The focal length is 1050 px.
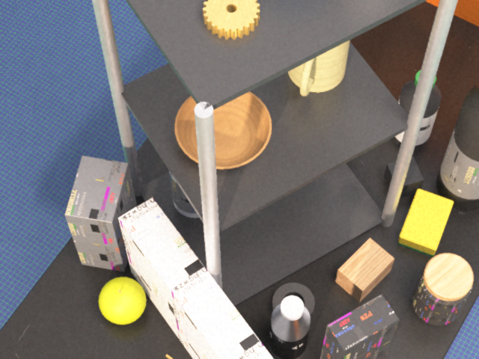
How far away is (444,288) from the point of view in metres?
1.450

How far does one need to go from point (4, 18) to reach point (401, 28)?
1.209 metres

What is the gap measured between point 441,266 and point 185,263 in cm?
36.2

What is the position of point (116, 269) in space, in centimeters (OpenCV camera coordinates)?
(-18.4, 13.5, 157.8)

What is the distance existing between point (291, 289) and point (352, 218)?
154 millimetres

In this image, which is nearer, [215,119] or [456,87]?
[215,119]

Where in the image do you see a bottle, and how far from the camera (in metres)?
(290,329), 1.406 metres

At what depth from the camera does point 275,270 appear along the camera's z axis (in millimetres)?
1571

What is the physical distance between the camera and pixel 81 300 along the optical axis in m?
1.560

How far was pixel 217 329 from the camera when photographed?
52.63 inches

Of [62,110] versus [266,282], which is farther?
[62,110]

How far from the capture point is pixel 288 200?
1.625m

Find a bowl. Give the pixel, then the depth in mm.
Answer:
(231, 130), 1345 mm

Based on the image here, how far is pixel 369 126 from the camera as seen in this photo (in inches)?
53.21

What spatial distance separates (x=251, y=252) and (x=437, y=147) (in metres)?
0.351

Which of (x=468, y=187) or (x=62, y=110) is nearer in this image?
(x=468, y=187)

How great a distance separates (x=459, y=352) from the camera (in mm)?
2219

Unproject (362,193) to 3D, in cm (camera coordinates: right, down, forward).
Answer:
(19.0, 2.1, 163.0)

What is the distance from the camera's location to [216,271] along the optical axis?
136.7 centimetres
